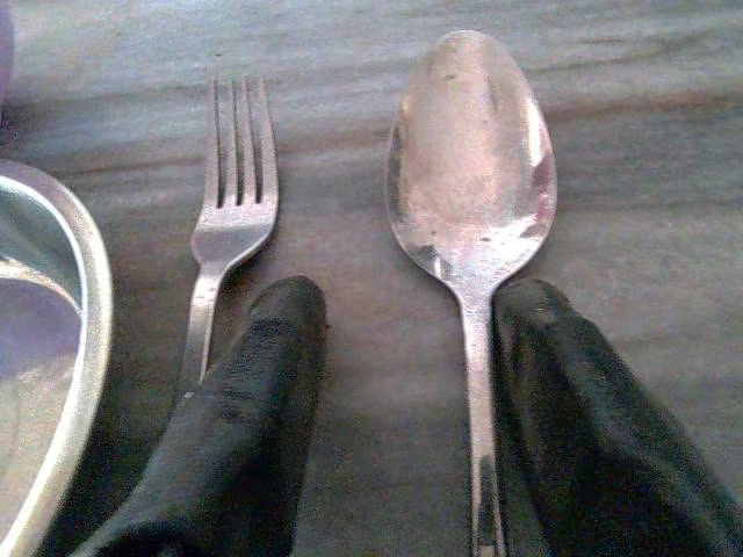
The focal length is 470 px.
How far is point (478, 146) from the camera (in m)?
0.113
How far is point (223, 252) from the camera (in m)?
0.112
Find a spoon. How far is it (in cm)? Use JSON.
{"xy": [470, 180], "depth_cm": 11.1}
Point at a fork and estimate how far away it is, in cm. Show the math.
Position in the image: (236, 223)
Edges: (192, 235), (263, 243)
Size in the image = sqrt((263 - 192)^2 + (243 - 235)^2) = 71 px
Actual size ≈ 1.9 cm
Depth = focal length * actual size / size in the image = 470 * 1.9 / 71 = 12.6 cm
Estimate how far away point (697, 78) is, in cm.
12.4
